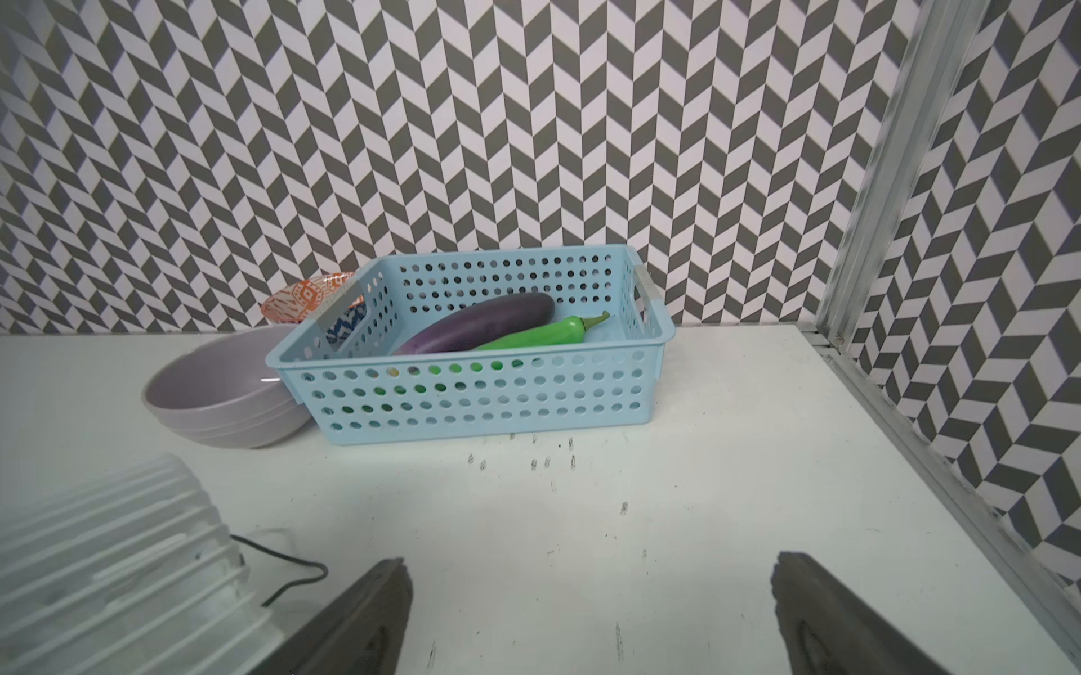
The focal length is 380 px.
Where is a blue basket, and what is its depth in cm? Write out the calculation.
Pixel: (468, 397)
Opposite edges: (268, 358), (675, 329)
Apparent span = √((675 − 268)² + (358 − 329)²) = 408 px
True span ≈ 30.0 cm
Depth = focal length × true span / apparent span = 380 × 30.0 / 408 = 27.9 cm
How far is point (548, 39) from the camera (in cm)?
35.1
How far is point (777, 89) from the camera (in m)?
0.37
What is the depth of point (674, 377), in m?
0.38
